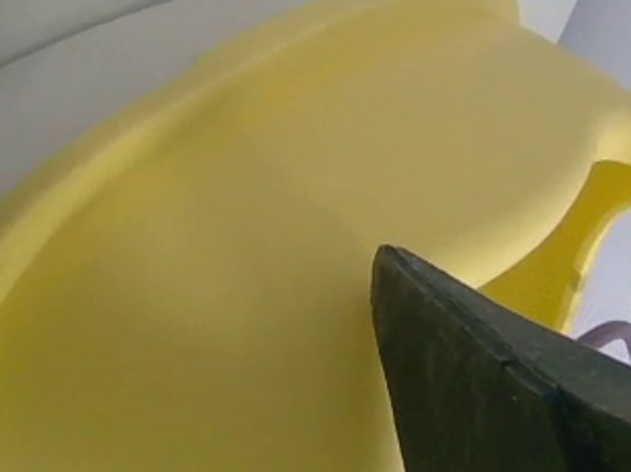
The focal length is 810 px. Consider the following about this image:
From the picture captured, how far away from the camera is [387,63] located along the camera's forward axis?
208 millimetres

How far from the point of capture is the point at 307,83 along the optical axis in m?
0.192

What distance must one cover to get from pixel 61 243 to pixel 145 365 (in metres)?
0.029

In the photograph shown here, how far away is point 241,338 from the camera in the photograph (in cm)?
15.0

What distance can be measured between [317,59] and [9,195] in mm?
83

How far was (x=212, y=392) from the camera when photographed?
0.147m

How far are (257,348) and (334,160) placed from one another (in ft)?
0.162

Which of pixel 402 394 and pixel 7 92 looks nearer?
pixel 402 394

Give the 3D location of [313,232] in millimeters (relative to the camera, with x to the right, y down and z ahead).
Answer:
(-1, -1, 166)

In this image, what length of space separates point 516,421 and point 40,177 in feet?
0.308

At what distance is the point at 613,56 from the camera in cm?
69.4

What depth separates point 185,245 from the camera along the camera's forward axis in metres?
0.157

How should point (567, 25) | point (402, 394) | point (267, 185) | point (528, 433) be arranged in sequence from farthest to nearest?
point (567, 25), point (267, 185), point (402, 394), point (528, 433)

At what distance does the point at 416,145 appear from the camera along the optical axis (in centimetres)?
19.1

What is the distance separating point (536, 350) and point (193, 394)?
63 millimetres

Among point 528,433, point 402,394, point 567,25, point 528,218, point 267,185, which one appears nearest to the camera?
point 528,433

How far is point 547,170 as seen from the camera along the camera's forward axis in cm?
20.4

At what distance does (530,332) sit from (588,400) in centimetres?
2.1

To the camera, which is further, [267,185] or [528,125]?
[528,125]

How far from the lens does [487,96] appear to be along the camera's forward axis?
0.214m

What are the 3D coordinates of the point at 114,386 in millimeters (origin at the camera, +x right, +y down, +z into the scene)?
(-37, 27, 147)

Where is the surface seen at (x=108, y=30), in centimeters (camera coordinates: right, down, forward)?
(-6.1, -6.1, 23.2)

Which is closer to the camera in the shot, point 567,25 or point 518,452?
point 518,452
